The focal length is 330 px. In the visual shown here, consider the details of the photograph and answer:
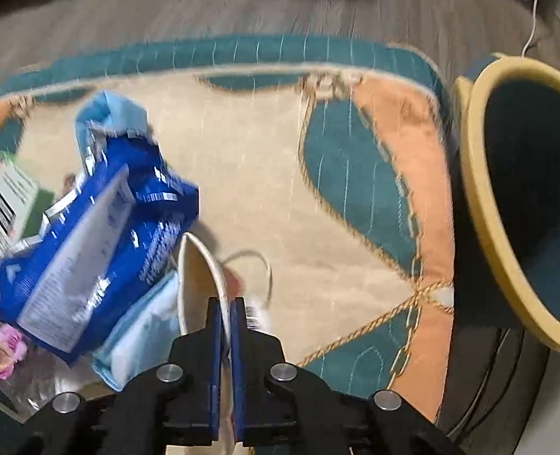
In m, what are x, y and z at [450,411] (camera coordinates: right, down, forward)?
(0.261, 0.261, 0.378)

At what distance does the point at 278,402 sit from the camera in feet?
0.240

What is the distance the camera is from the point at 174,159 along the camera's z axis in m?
0.241

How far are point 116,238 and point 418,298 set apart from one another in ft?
0.623

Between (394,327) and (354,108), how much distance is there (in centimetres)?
15.5

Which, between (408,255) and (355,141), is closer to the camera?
(408,255)

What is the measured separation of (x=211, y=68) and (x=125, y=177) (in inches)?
5.21

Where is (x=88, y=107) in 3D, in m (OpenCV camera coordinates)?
(-0.141, -0.093, 0.206)

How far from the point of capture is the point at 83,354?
0.522ft

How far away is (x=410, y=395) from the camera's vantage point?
6.98 inches

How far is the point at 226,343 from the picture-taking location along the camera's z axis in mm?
101

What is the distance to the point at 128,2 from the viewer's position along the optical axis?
2.154 ft

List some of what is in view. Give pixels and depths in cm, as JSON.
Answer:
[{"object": "crumpled blue foil wrapper", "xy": [102, 244], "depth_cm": 16.8}]

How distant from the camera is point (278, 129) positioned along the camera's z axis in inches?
9.27

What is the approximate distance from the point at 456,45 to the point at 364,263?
2.118 ft

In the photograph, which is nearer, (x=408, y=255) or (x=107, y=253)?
(x=107, y=253)

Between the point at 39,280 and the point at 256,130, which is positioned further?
the point at 256,130

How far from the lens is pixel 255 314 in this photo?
203 mm
